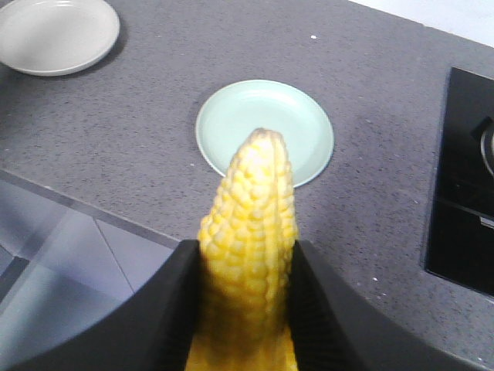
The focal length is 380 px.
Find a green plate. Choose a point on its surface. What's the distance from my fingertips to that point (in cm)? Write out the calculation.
Where the fingertips would meet: pixel (246, 269), depth ≈ 12.0 cm
Green plate: pixel (245, 106), depth ≈ 57.1 cm
Forward = object depth − fingertip depth = 57.1 − 12.0 = 45.1 cm
Right of the fingertips ≈ 0.0 cm
Down from the fingertips ≈ -13.1 cm
Straight-line distance = √(forward² + right² + down²) = √(45.1² + 0.0² + (-13.1)²) = 47.0 cm
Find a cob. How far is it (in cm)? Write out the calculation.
Location: (249, 231)
Edges: (200, 249), (291, 250)
Size in pixels = √((291 − 200)² + (250 − 249)²) = 91 px
Real size ≈ 2.6 cm
Distance from the camera = focal length × real size / size in pixels = 380 × 2.6 / 91 = 10.9 cm
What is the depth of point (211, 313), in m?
0.107
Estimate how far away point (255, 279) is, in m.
0.103
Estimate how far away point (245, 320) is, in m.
0.104
